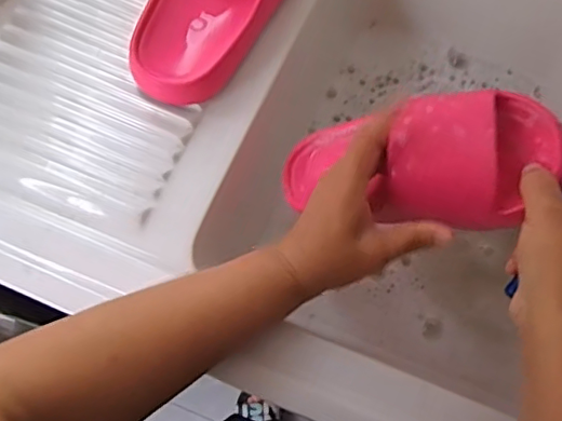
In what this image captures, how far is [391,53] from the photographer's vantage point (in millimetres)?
674

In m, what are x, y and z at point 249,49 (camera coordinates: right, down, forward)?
(-0.024, -0.134, 0.521)

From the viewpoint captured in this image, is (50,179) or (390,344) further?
(50,179)

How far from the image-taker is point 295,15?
548mm

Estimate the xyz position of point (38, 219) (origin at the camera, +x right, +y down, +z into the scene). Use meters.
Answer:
(-0.318, 0.014, 0.861)

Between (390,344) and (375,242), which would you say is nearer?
(375,242)

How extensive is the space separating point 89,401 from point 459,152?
0.274 meters

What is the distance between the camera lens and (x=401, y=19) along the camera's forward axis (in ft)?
2.165

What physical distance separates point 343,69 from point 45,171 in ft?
1.405

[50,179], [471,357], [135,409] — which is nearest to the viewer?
[135,409]

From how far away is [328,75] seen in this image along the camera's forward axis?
64.0 cm

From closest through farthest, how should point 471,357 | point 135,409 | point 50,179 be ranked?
1. point 135,409
2. point 471,357
3. point 50,179

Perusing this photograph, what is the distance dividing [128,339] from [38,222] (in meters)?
0.549

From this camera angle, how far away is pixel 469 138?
0.401m

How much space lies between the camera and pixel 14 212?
84.9cm

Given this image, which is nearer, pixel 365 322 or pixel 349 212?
pixel 349 212

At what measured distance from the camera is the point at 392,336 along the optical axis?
577mm

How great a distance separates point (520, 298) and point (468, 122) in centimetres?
12.4

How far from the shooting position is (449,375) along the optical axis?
1.820ft

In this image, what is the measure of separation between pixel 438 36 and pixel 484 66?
0.198 ft

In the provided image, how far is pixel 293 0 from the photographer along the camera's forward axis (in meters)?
0.548

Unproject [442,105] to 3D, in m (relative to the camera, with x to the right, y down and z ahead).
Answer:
(0.115, -0.074, 0.421)

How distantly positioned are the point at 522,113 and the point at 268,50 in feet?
0.746
